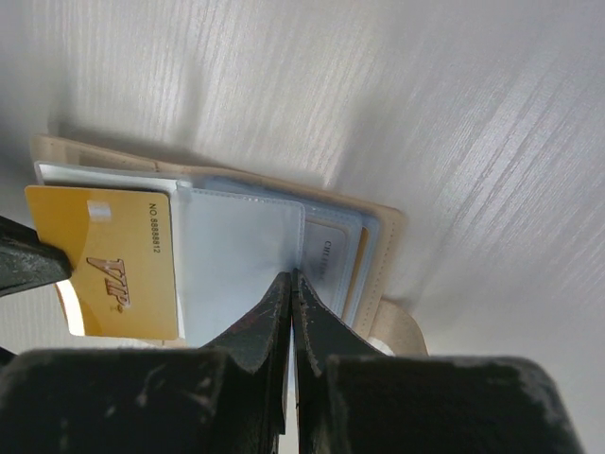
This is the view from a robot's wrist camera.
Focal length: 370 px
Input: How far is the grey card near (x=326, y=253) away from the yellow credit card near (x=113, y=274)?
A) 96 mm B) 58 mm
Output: A
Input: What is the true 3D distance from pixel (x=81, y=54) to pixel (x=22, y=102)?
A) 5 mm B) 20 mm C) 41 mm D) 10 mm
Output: C
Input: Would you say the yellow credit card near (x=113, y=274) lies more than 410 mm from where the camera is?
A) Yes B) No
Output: B
